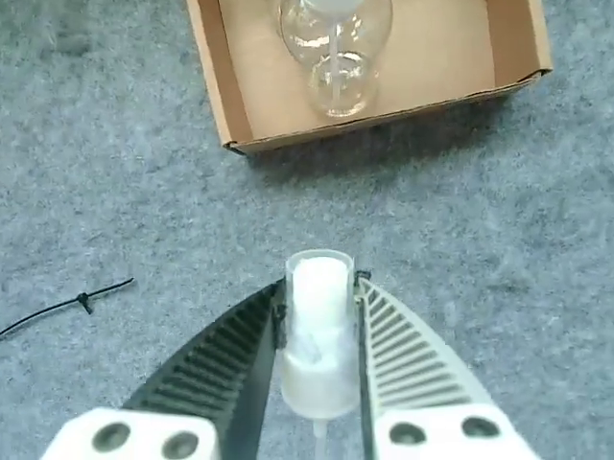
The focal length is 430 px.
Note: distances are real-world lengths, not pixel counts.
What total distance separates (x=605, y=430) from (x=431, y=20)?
24.3 centimetres

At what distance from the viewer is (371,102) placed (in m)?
0.236

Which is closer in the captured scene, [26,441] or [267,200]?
[267,200]

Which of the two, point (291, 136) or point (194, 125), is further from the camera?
point (194, 125)

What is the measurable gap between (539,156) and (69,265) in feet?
0.905

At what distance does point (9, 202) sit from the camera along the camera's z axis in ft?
0.871

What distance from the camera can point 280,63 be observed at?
0.789 feet

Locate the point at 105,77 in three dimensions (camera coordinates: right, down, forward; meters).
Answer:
(-0.118, -0.089, 0.254)

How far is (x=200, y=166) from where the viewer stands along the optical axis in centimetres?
25.1

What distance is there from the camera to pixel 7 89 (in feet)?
0.858

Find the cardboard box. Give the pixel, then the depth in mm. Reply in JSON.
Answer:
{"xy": [221, 86], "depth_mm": 209}

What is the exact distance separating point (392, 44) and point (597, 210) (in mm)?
140

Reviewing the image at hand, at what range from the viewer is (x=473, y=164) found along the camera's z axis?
0.770 feet

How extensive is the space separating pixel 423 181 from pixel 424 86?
5.1cm

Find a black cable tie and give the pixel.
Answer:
(82,303)

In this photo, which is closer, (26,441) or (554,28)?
(554,28)

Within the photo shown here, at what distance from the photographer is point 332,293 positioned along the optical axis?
4.76 inches

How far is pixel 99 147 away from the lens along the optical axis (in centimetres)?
25.7

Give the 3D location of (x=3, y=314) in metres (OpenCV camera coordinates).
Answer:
(-0.189, 0.053, 0.271)
